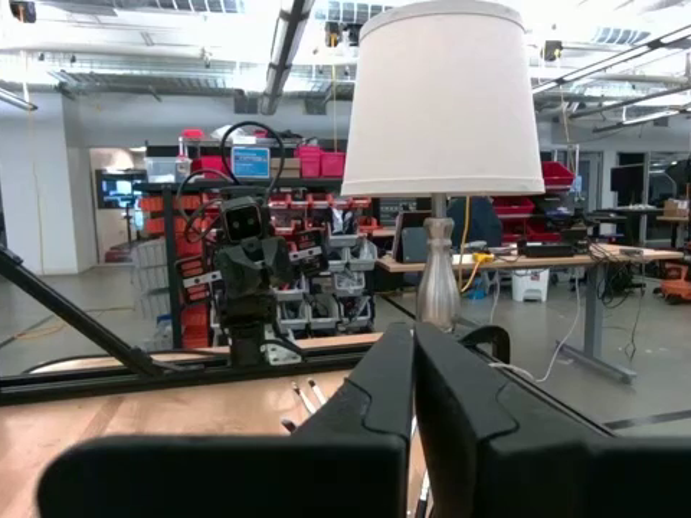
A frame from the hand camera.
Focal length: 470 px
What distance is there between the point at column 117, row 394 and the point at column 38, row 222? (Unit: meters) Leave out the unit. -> 5.40
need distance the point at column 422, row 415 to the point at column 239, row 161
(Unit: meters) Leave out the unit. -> 2.25
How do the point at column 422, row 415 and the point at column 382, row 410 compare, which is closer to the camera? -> point at column 382, row 410
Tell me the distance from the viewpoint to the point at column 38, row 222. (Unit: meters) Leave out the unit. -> 5.13
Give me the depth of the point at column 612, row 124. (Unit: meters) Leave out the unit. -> 5.29
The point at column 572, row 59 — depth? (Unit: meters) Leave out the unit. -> 4.89
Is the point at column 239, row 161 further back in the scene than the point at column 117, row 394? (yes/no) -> yes
